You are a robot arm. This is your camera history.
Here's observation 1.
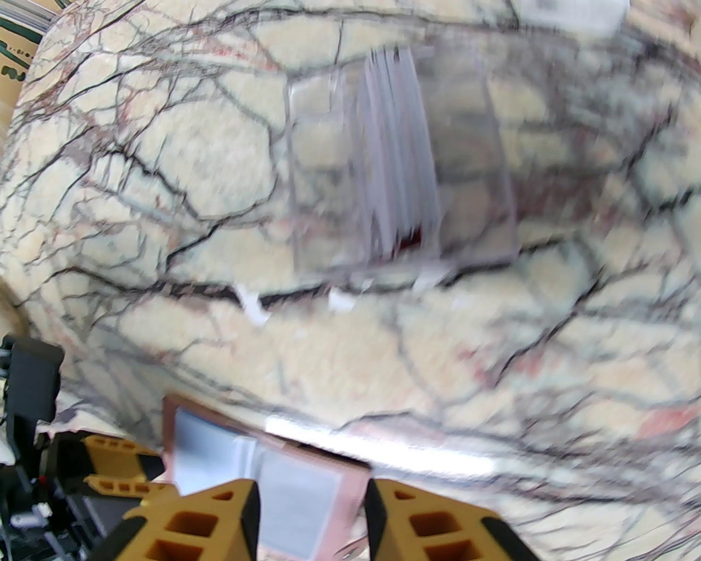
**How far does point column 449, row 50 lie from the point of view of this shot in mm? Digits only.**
190

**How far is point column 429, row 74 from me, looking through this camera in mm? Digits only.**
195

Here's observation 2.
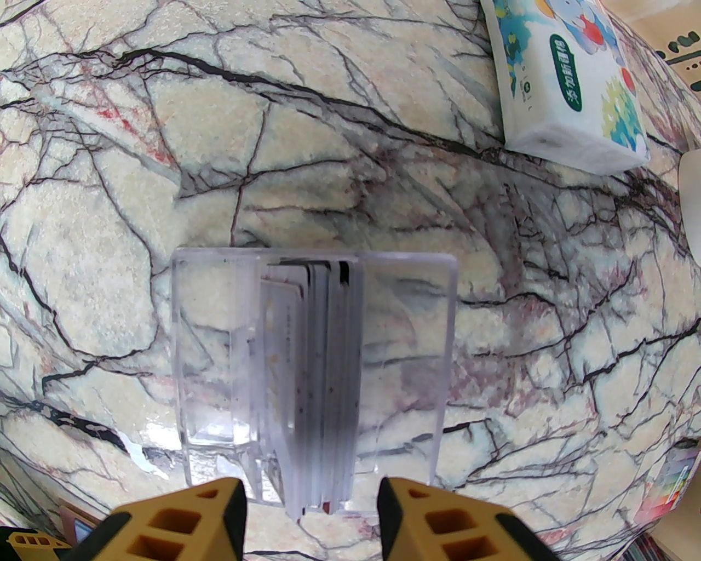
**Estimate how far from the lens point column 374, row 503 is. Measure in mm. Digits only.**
185

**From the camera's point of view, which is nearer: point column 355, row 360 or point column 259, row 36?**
point column 355, row 360

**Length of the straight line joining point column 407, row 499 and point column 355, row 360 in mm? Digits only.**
51

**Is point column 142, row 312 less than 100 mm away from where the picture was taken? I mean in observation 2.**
No.

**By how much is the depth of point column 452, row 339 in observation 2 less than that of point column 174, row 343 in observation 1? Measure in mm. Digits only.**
71

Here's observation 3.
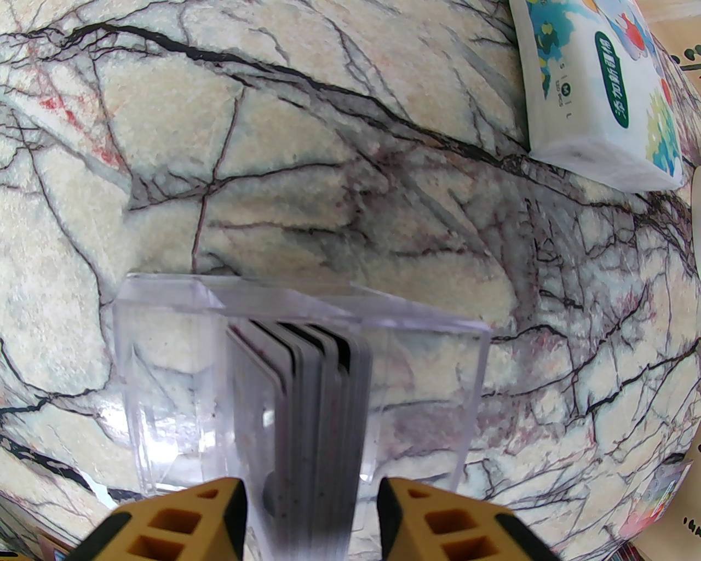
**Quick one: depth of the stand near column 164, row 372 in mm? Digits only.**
141

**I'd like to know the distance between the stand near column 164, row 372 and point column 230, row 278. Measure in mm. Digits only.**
50

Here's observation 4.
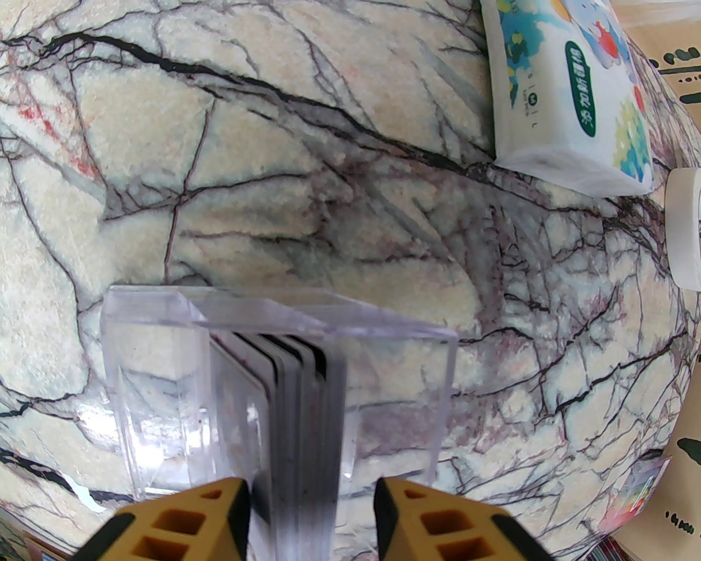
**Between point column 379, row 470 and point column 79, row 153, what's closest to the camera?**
point column 79, row 153

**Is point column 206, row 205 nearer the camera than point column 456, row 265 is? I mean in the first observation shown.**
No.

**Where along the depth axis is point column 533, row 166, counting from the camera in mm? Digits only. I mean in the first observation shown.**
178

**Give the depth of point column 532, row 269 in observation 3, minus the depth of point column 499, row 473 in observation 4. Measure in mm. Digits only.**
-31

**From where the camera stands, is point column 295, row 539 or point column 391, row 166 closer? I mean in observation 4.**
point column 295, row 539

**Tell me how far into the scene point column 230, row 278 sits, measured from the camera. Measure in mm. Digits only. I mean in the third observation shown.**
139

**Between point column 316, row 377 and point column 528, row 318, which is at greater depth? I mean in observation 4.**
point column 528, row 318

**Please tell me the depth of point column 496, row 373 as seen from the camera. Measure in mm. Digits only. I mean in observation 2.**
183

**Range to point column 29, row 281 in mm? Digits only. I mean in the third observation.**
129

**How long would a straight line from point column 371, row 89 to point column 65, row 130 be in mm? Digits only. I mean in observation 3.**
136

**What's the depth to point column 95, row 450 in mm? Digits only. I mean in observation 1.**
204

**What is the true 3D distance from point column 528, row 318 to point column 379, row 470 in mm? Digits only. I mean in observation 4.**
111

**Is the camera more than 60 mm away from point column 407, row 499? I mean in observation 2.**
Yes.

